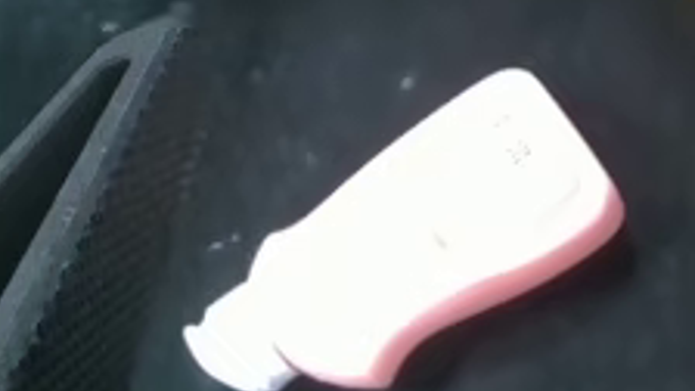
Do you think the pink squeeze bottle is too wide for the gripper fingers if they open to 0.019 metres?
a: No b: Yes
b: Yes
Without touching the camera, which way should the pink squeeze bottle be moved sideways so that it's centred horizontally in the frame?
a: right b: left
b: left
